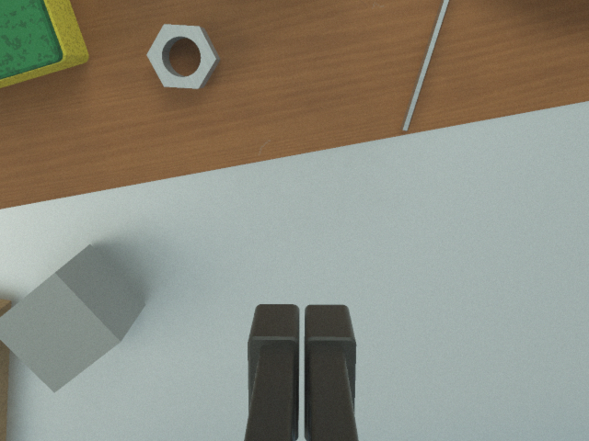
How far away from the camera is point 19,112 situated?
0.262 meters

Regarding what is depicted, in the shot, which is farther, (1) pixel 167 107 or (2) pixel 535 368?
(2) pixel 535 368

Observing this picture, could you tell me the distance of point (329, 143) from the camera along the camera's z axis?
0.865 feet

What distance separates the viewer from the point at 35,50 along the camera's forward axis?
22.1cm

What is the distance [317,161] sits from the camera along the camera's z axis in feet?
0.876

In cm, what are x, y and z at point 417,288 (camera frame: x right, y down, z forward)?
(6.1, 3.4, 28.3)

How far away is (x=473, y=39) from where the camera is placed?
0.251 meters

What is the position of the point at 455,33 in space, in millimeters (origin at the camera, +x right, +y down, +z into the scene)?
(71, -82, 250)

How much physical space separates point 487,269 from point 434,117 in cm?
8.0

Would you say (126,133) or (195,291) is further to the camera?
(195,291)

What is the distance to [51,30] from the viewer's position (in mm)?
221

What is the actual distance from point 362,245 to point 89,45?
0.511 ft

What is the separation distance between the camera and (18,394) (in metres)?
0.302

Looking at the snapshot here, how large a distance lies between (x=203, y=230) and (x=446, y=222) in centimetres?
11.7

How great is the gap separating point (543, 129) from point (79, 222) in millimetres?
224

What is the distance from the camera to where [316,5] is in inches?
9.77

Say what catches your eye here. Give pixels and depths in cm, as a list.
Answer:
- cube (71,319): 24.5 cm
- nut (163,56): 24.4 cm

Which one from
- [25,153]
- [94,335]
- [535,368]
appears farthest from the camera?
[535,368]
